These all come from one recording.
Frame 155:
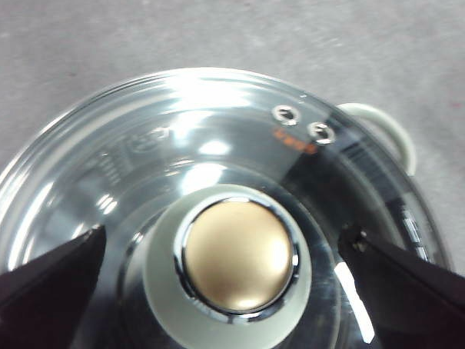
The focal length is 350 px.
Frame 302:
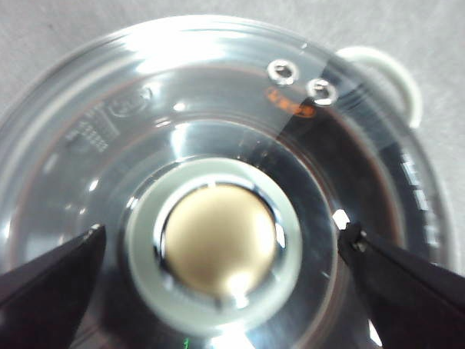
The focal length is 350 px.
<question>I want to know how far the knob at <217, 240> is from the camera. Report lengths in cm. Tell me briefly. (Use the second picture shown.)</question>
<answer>About 12.4 cm.</answer>
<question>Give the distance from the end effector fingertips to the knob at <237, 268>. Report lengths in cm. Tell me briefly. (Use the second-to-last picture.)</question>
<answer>About 1.3 cm straight-line.</answer>
